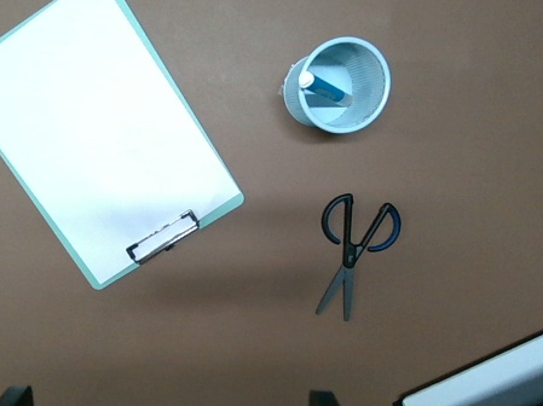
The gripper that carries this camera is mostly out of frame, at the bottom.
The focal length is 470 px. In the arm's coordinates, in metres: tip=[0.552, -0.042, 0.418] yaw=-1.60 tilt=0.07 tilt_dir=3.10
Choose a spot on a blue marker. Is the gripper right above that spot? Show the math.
Blue marker: at (312, 83)
Spot straight below the gripper: (193, 218)
Offset right in the picture ≈ 0.124 m
Offset up in the picture ≈ 0.148 m
Picture right, in the arm's axes = (cos(yaw), sin(yaw)) = (cos(-1.60), sin(-1.60)) = (-0.029, -1.000)
Picture up, in the arm's axes = (-sin(yaw), cos(yaw)) = (1.000, -0.029)
Move = offset right · picture right + offset up · picture up = 0.124 · (-0.029, -1.000) + 0.148 · (1.000, -0.029) = (0.144, -0.128) m
Goal = tip + move = (0.552, -0.042) + (0.144, -0.128) = (0.696, -0.170) m
Distance to move = √(0.144² + (-0.128)²) = 0.193 m
Lined up (within 0.02 m)? 0.193 ≥ 0.02, so no
